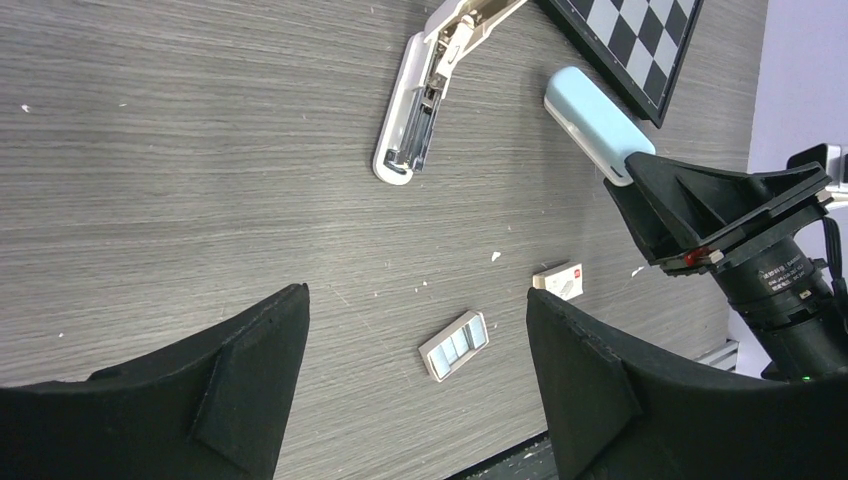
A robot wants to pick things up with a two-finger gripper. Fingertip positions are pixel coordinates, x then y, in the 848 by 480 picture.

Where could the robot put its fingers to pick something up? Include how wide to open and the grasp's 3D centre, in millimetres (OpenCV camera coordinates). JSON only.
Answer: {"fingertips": [[409, 365], [485, 313]], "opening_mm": 82, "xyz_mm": [21, 77, 349]}

